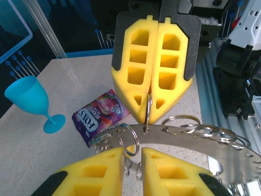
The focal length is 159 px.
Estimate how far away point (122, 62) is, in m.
0.096
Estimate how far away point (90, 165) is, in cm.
7.1
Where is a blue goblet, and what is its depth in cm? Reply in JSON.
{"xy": [30, 96], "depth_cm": 38.6}
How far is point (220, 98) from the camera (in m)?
0.445
